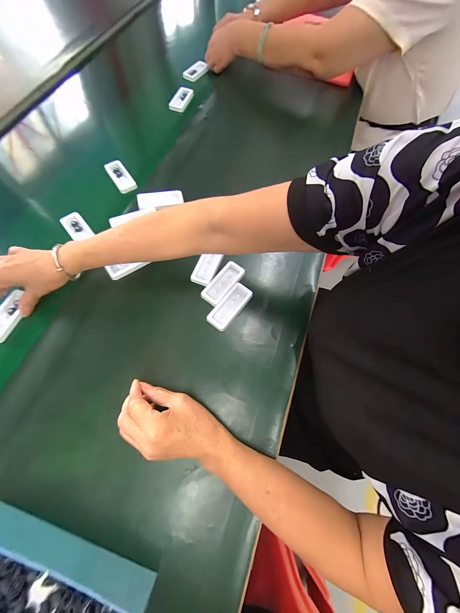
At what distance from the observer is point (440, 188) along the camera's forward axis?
6.54 inches

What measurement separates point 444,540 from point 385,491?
0.047 meters

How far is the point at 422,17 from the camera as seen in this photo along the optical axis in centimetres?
45.1

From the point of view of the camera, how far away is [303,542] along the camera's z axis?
0.239 meters

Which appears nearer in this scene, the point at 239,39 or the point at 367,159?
the point at 367,159

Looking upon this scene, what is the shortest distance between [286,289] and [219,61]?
693mm

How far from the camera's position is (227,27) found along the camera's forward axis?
0.552 metres

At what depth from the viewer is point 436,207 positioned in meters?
0.173

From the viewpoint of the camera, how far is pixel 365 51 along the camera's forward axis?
1.676 ft

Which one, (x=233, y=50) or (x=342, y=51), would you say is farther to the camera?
(x=233, y=50)

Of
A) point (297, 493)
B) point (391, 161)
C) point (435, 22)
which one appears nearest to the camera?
point (391, 161)

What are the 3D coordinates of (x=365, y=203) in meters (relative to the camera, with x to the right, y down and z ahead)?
(0.124, -0.094, 0.203)

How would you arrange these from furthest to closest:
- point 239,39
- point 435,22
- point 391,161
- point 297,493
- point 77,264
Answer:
point 239,39, point 435,22, point 77,264, point 297,493, point 391,161

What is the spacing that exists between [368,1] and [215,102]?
346 millimetres

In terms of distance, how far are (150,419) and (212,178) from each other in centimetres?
78.5

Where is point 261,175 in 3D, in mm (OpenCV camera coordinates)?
(114, -467, 792)

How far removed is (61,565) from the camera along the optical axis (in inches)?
8.85

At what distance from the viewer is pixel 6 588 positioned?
0.782 ft

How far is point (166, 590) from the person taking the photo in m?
0.406

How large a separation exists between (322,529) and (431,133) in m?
0.388

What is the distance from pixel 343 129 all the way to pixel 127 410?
926 mm

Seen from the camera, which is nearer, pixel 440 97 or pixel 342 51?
pixel 342 51

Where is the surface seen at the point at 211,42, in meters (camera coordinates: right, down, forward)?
(-0.050, -0.700, 0.588)
